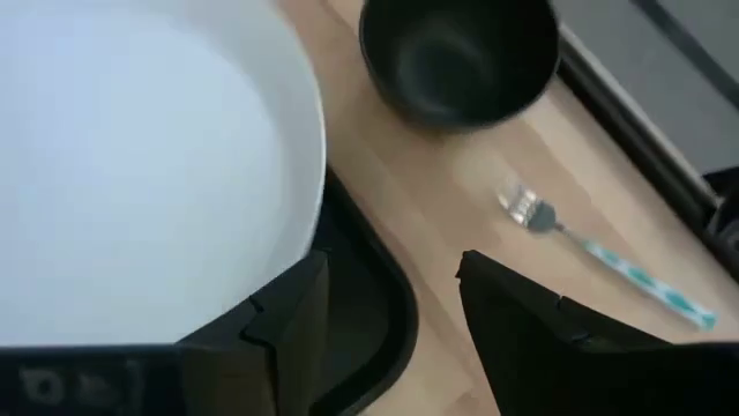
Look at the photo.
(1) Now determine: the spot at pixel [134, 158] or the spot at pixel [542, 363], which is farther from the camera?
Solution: The spot at pixel [134, 158]
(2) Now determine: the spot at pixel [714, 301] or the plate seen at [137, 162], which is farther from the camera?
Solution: The spot at pixel [714, 301]
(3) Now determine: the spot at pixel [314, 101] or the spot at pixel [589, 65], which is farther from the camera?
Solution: The spot at pixel [589, 65]
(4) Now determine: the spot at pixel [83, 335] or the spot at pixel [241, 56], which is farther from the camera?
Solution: The spot at pixel [241, 56]
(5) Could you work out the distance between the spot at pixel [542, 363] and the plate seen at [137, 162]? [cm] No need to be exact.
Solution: 23 centimetres
